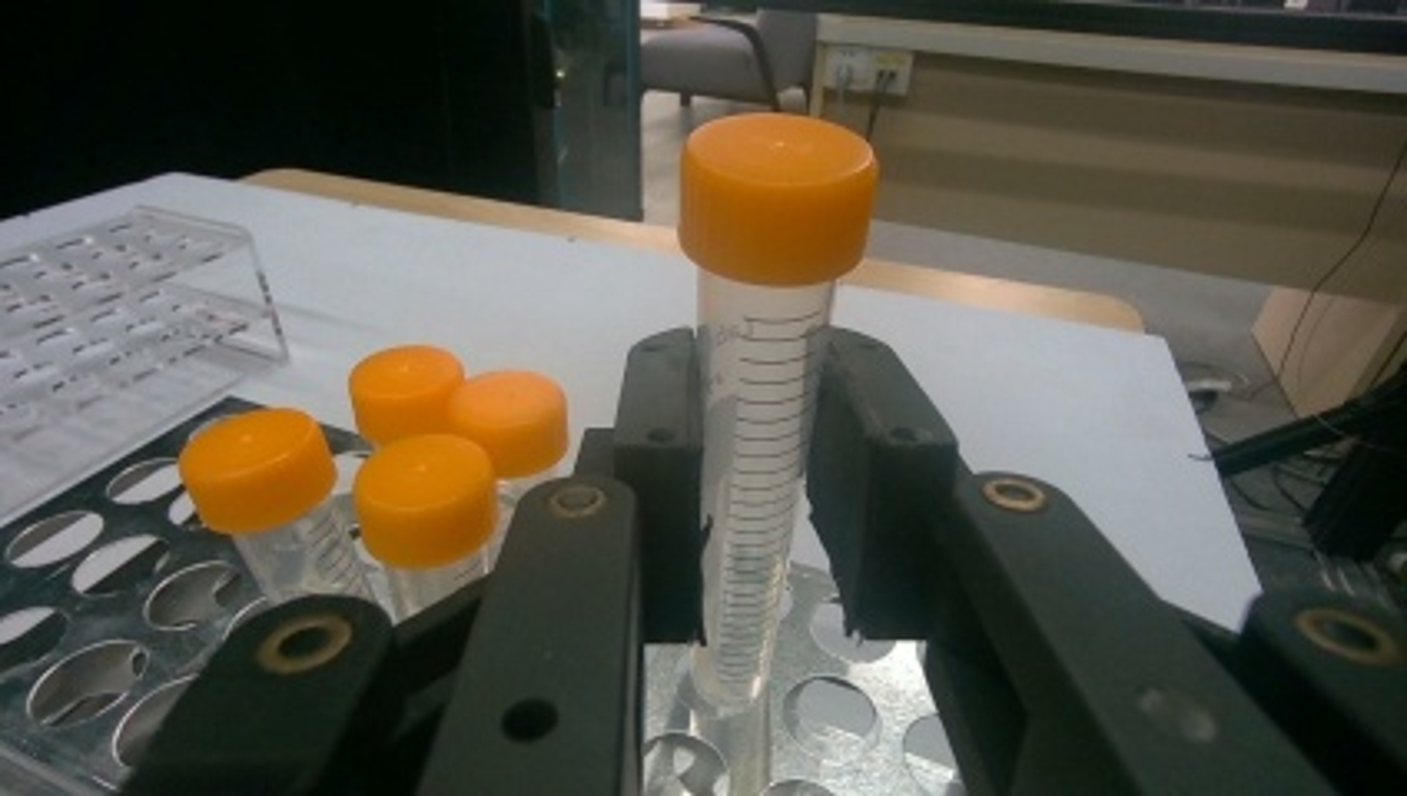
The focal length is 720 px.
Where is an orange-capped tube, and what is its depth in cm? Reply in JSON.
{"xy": [403, 383], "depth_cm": 13.3}
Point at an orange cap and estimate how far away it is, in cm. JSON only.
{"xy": [778, 174], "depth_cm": 7.0}
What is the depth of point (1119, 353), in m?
0.419
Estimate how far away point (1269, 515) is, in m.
1.361
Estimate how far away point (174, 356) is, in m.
0.326
